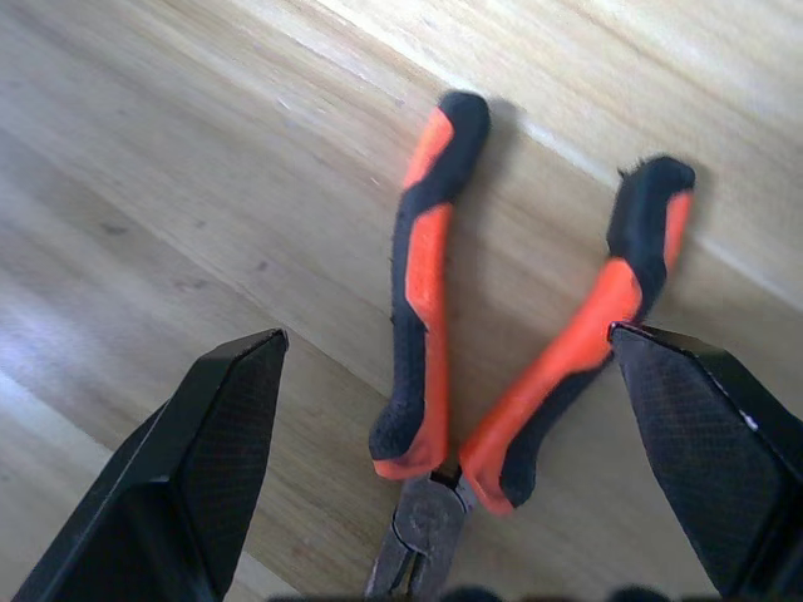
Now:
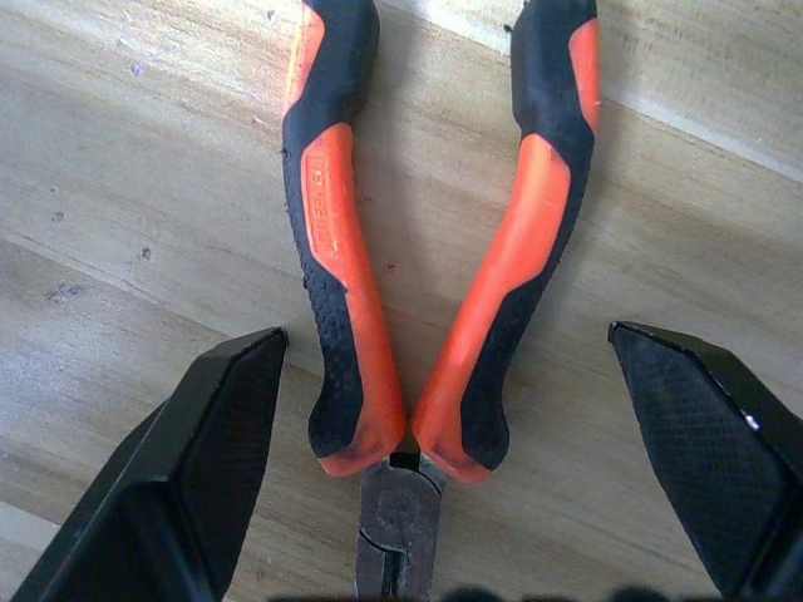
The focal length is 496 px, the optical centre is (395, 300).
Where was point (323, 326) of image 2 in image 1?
[400, 356]
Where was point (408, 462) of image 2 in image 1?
[445, 480]
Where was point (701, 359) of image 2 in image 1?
on the gripper
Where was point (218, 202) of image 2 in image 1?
[329, 238]
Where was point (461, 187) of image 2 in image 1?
[524, 264]
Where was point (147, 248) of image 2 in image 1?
[264, 263]
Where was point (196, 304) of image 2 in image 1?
[293, 314]
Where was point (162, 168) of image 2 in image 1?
[290, 203]
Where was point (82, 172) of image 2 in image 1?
[227, 194]
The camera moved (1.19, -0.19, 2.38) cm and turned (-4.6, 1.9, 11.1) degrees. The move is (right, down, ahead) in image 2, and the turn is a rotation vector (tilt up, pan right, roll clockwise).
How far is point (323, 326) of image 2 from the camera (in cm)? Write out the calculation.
Same point in image 1: (400, 356)
Lens distortion: small
With the camera's turn undone = (400, 356) rotated by (4.6, -1.9, -11.1) degrees = (390, 316)
Disparity in x = 390 - 323 = 67 px
Pixels from centre = 390 - 395 = -5 px
Depth = (focal length × move right - pixels from centre × move ahead) / disparity = (496 × 1.19 - (-5) × 2.38) / 67 = (590.24 - (-11.9)) / 67 = 602.14 / 67 = 9.0 cm
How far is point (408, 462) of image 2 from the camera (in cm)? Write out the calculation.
Same point in image 1: (445, 480)
Lens distortion: small
With the camera's turn undone = (445, 480) rotated by (4.6, -1.9, -11.1) degrees = (456, 425)
Disparity in x = 456 - 408 = 48 px
Pixels from centre = 456 - 395 = 61 px
Depth = (focal length × move right - pixels from centre × move ahead) / disparity = (496 × 1.19 - 61 × 2.38) / 48 = (590.24 - 145.18) / 48 = 445.06 / 48 = 9.3 cm
